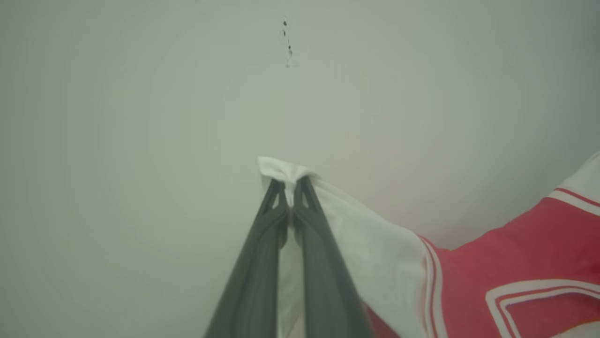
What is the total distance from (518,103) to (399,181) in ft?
0.787

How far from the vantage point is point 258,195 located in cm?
27.1

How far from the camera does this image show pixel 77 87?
23.0cm

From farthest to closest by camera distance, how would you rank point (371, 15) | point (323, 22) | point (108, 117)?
1. point (371, 15)
2. point (323, 22)
3. point (108, 117)

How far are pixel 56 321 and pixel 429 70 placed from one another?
557mm

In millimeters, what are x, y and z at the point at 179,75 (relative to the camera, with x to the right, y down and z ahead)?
(-130, -93, 244)

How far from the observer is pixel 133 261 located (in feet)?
0.825

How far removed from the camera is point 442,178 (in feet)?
1.022

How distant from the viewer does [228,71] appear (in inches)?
9.97

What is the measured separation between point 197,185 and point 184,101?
9.4 centimetres

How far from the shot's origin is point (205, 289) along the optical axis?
0.881 ft

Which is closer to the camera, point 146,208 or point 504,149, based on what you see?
point 146,208

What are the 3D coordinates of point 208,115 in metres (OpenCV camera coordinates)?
(-0.101, -0.050, 0.253)

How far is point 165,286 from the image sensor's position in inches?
10.25

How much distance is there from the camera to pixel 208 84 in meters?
0.251

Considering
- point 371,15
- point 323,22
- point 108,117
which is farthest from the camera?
point 371,15

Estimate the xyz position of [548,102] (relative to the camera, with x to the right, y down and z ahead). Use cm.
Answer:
(41.0, -9.6, 35.2)

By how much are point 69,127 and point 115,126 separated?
0.153 ft

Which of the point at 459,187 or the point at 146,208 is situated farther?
the point at 459,187

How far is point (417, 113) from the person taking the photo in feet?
0.973

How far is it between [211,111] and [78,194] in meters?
0.169

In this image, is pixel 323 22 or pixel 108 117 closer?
pixel 108 117

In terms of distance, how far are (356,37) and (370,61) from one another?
0.034 metres
